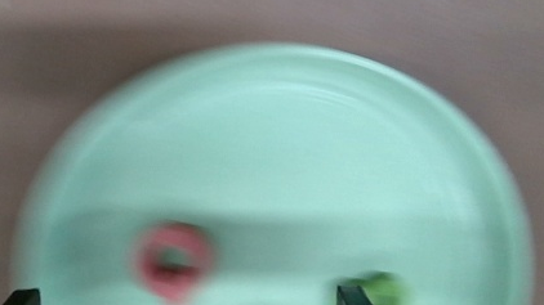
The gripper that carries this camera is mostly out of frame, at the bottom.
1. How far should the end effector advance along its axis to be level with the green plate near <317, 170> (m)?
0.04
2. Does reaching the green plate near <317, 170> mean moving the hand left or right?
right
